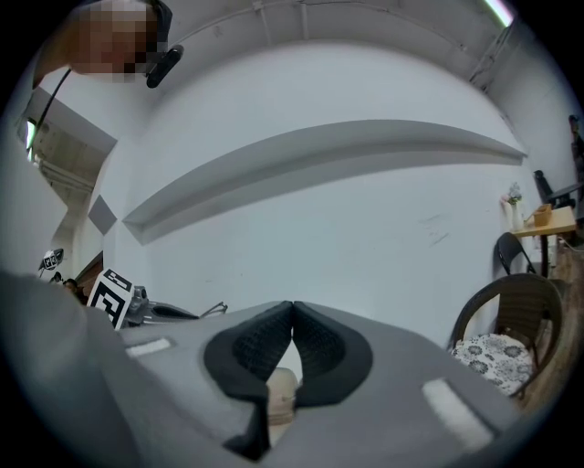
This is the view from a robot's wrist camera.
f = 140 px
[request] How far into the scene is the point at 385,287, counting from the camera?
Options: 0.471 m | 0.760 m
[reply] 0.471 m
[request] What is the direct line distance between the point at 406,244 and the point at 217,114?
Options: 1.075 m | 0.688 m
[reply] 1.075 m
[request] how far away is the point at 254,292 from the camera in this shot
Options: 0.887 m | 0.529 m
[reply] 0.529 m
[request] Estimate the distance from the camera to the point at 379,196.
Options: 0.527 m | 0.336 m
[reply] 0.527 m
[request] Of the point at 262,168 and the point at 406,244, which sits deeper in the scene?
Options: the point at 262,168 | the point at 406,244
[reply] the point at 262,168
